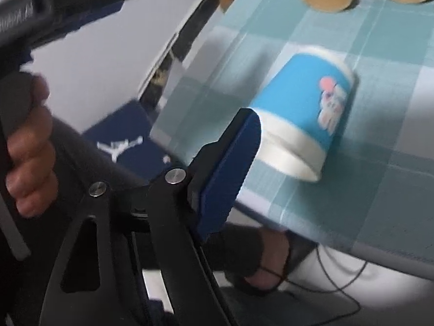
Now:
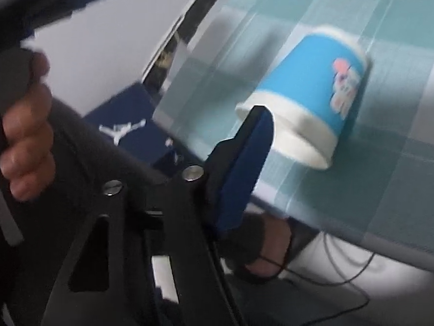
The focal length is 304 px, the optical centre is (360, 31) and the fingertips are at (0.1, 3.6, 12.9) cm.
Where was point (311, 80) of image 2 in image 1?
[299, 97]
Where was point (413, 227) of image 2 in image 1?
[400, 235]
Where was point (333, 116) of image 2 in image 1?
[321, 132]
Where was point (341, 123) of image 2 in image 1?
[329, 138]
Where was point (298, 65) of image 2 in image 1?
[287, 84]
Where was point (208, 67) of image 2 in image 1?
[202, 86]
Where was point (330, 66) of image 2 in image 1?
[317, 84]
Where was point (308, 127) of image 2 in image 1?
[298, 143]
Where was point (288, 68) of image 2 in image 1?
[278, 87]
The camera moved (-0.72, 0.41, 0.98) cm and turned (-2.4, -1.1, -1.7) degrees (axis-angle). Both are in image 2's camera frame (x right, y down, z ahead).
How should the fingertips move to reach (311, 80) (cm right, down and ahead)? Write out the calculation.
Same point in image 1: (299, 97)
Lens distortion: small
Corrected for the turn = (299, 97) rotated by (2.4, 1.1, 1.7) degrees = (304, 82)
Disparity in x = 304 − 311 = -7 px, too small to triangulate
Estimated depth ≈ 18.1 cm
Right of the camera = (x − centre x) × depth ÷ focal length = (311 − 360) × 18.1 ÷ 304 = -2.9 cm
Down from the camera = (y − centre y) × depth ÷ focal length = (80 − 31) × 18.1 ÷ 304 = 2.9 cm
From the fingertips = (right, down, depth) − fingertips = (-2.9, 2.9, 18.1) − (0.1, 3.6, 12.9) = (-3.0, -0.7, 5.2) cm
If I closed now, would that point be between the fingertips? no
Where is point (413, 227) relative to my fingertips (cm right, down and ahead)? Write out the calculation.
Same point in image 1: (400, 235)
Lens distortion: too large to triangulate
Estimated depth ≈ 15.9 cm
Right of the camera ≈ 3.3 cm
Down from the camera ≈ 12.2 cm
From the fingertips = (right, down, depth) − fingertips = (3.3, 12.2, 15.9) − (0.1, 3.6, 12.9) = (3.2, 8.6, 3.0) cm
If I closed now, would that point be between the fingertips? no
